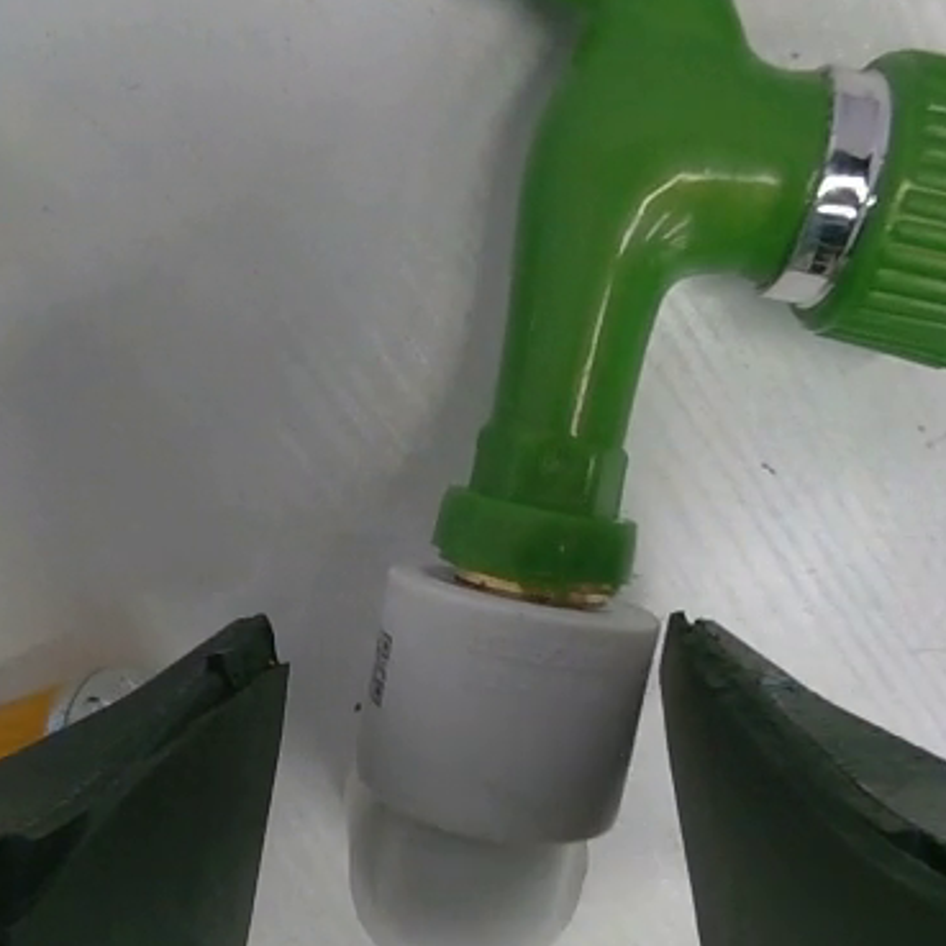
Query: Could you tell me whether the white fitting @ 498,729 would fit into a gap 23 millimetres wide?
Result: nope
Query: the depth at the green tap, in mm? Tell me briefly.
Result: Around 118 millimetres.
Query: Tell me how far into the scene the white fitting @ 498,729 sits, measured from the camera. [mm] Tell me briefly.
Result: Roughly 123 millimetres.
